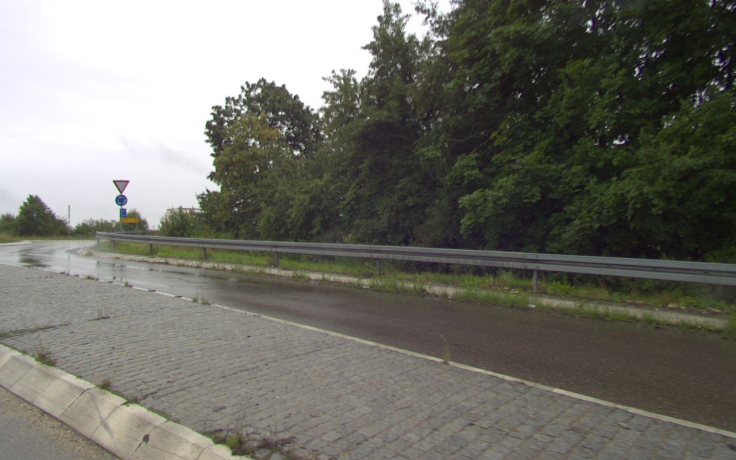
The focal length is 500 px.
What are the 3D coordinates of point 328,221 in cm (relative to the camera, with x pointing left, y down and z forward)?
(167, -34, 2097)

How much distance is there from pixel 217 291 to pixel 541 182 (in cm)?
1068

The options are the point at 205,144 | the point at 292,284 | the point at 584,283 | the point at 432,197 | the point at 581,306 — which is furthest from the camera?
the point at 205,144

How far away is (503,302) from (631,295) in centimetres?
342

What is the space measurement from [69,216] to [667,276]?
189ft

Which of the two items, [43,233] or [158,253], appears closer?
[158,253]

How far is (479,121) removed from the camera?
15221 mm

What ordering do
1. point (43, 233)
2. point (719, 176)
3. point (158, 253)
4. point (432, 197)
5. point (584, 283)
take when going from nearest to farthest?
1. point (719, 176)
2. point (584, 283)
3. point (432, 197)
4. point (158, 253)
5. point (43, 233)

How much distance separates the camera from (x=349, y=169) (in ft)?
68.1

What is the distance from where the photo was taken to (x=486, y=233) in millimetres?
13846

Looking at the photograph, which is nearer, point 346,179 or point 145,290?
point 145,290

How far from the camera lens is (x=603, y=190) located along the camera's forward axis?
1106 centimetres

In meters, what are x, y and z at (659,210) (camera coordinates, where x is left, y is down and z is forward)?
(-5.36, -0.35, 9.72)

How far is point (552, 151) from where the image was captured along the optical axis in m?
13.3

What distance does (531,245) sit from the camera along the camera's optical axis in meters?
13.0

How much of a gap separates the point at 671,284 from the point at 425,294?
4.52 metres

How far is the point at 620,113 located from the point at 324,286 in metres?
7.72

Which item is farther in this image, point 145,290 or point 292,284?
point 292,284

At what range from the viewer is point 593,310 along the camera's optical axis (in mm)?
8085

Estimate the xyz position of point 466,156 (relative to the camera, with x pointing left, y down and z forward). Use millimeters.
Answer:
(-2956, -2170, 15465)

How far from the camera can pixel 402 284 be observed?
10.7 metres

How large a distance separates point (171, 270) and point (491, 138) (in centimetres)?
1098

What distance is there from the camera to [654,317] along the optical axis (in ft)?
25.3
